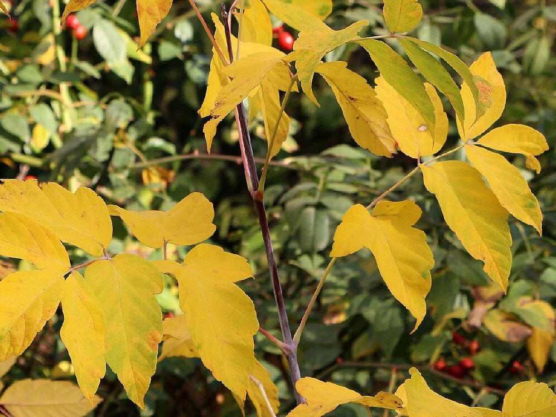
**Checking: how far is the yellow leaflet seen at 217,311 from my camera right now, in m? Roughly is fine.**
approx. 0.53 m

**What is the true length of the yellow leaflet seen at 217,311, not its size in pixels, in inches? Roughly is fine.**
approx. 3 in

